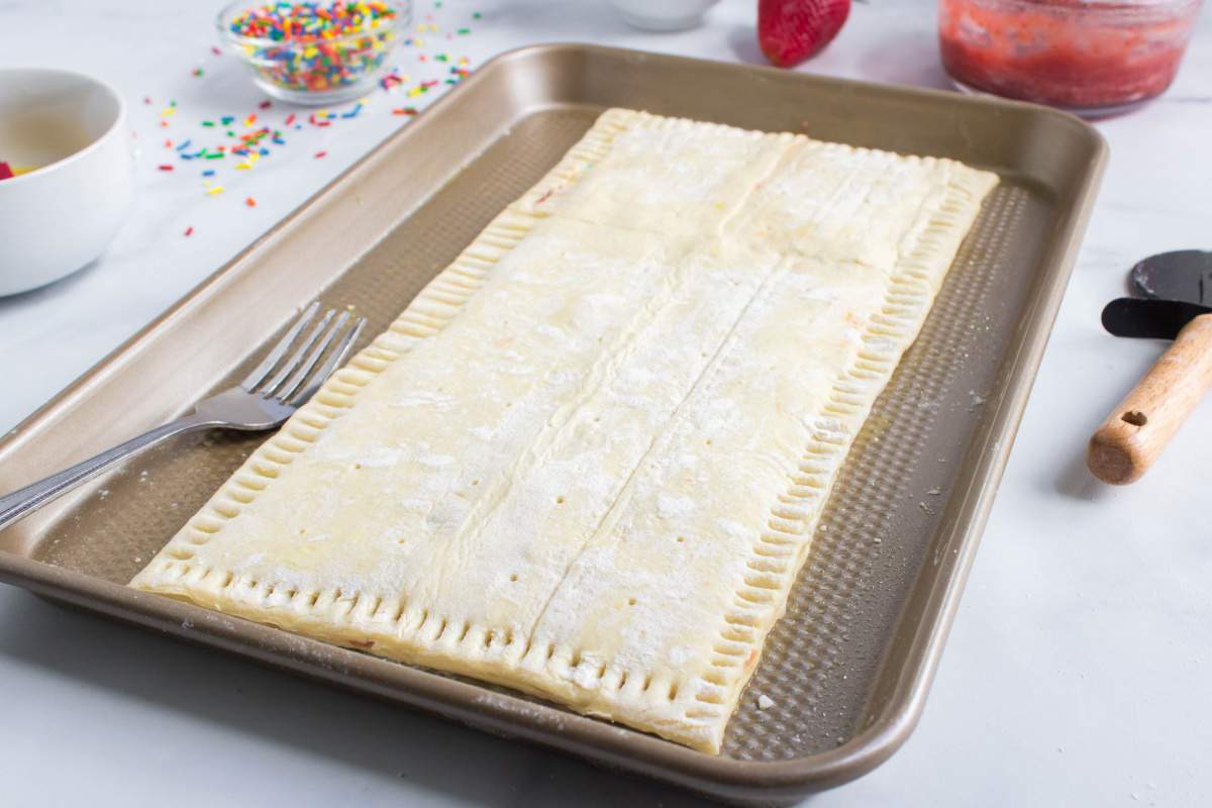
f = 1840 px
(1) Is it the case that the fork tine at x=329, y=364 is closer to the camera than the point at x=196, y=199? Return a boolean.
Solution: True
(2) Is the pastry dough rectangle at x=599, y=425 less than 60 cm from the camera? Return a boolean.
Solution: False
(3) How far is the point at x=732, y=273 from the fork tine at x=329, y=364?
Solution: ~183 mm
